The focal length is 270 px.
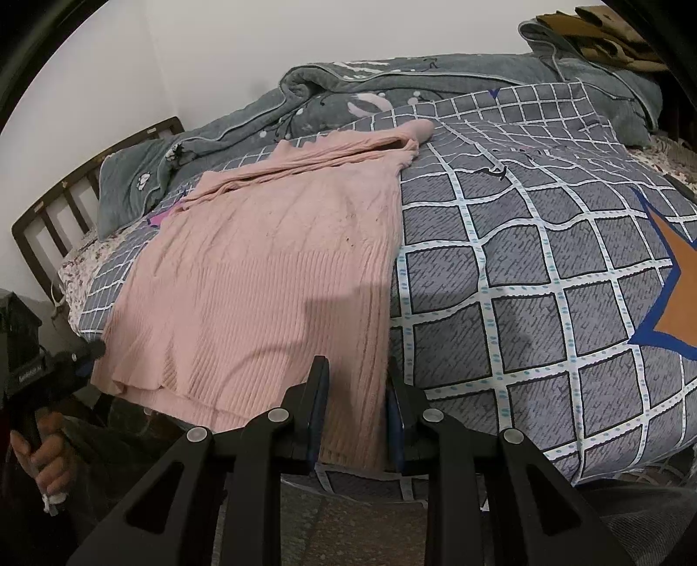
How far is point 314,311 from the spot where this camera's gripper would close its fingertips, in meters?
0.038

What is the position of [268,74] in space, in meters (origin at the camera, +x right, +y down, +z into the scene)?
(-0.336, -0.883, 0.751)

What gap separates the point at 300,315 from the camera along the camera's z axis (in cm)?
14.3

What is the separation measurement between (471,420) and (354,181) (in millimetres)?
188

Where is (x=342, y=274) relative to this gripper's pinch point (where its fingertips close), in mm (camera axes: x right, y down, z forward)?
(-7, -49, 14)

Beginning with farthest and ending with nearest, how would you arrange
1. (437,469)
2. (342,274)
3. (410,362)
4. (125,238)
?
(125,238) → (342,274) → (410,362) → (437,469)

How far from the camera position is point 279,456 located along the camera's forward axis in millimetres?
63

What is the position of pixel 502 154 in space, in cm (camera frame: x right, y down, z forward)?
(13.4, -12.8, 19.1)

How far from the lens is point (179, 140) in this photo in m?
0.670

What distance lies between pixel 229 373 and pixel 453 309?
0.127 meters

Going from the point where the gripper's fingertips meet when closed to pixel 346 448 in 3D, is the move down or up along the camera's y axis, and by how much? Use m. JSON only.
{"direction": "down", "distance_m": 0.024}

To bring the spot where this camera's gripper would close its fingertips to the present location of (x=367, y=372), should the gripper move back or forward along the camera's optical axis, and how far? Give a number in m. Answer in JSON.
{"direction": "back", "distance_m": 0.026}

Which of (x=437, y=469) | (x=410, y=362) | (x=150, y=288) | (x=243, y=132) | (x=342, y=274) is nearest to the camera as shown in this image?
(x=437, y=469)

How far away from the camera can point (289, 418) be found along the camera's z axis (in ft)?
0.241

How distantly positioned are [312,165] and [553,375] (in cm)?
30.8

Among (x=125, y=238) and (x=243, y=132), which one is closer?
(x=125, y=238)

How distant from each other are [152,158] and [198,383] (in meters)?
0.984

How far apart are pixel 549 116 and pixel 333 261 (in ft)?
1.712

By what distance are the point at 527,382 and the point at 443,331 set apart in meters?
0.045

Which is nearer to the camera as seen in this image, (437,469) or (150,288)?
(437,469)

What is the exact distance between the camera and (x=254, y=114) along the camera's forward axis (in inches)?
21.56

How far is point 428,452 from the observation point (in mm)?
65

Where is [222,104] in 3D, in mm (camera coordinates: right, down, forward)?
(-591, -867, 868)

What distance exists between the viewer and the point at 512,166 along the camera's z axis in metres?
0.164

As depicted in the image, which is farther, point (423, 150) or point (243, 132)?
point (243, 132)

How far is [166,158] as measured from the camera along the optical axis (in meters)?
0.555

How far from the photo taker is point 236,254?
7.35 inches
